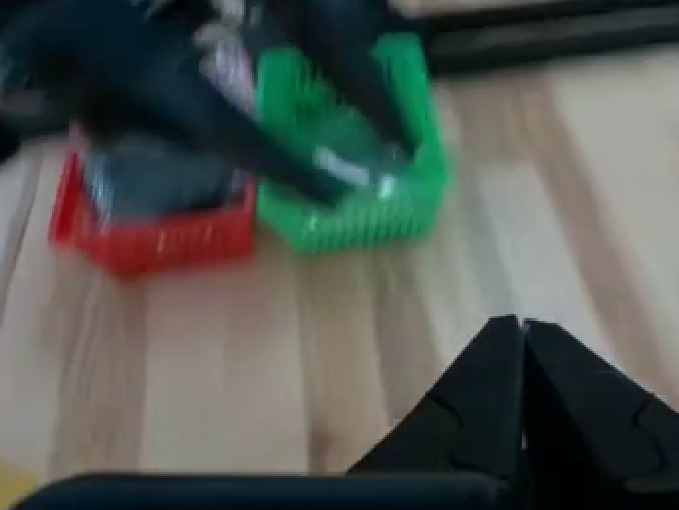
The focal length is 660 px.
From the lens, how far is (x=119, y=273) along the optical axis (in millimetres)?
436

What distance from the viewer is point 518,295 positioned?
0.393 meters

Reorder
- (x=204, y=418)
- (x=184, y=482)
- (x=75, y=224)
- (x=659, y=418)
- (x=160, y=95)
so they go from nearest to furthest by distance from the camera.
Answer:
(x=184, y=482), (x=659, y=418), (x=160, y=95), (x=204, y=418), (x=75, y=224)

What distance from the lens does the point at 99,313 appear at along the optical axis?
17.11 inches

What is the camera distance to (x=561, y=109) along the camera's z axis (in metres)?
0.488

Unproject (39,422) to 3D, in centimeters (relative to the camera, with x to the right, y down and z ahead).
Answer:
(-16.0, 9.1, 39.5)

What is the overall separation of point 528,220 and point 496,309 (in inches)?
2.93

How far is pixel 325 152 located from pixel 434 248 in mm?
115

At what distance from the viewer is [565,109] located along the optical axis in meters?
0.487

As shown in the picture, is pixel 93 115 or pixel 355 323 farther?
pixel 355 323

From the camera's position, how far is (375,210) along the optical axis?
40.0 cm

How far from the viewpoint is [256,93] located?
46.0 cm

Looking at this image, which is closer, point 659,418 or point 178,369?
point 659,418

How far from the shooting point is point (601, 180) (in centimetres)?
43.9

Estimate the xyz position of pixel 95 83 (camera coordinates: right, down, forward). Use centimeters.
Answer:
(-5.5, -4.0, 16.2)

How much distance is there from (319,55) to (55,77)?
2.50 inches

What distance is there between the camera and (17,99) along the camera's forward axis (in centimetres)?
17.7

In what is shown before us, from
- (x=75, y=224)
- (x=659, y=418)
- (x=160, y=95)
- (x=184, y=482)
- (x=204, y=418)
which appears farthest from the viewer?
(x=75, y=224)

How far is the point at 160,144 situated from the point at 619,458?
0.165 metres

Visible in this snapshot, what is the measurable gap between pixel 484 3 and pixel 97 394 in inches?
17.60

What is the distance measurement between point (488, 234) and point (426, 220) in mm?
46

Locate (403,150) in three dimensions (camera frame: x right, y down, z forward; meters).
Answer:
(0.018, -0.028, 0.177)

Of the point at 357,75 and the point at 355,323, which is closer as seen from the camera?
the point at 357,75
